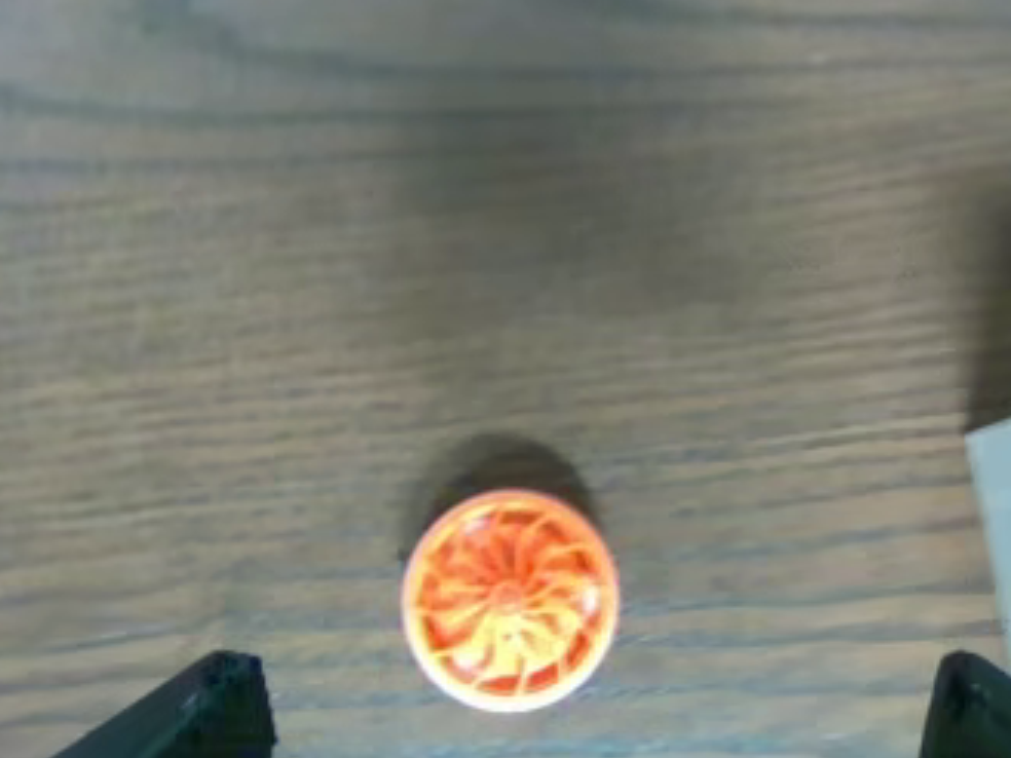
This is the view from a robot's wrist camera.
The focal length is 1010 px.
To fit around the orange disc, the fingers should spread 2 inches.
